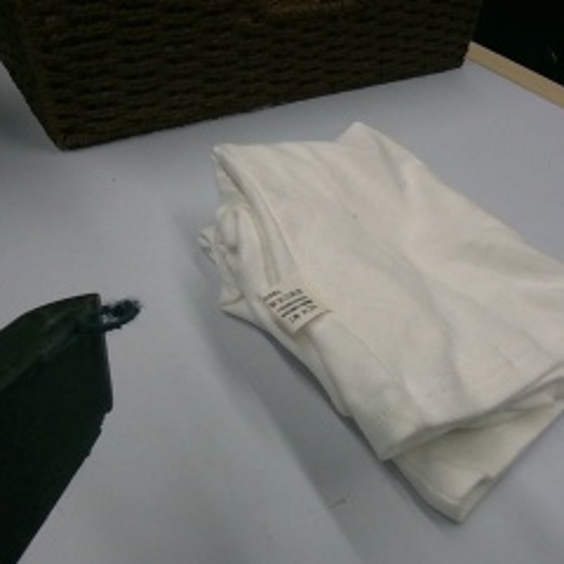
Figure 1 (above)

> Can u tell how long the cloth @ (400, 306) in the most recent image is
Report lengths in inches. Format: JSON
{"estimate_in": 7.4}
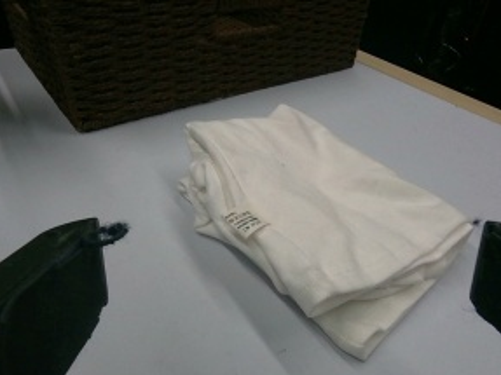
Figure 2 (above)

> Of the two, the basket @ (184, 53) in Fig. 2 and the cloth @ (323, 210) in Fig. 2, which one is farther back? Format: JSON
{"estimate": "basket"}
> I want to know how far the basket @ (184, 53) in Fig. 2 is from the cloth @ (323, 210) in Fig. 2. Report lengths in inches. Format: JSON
{"estimate_in": 9.1}
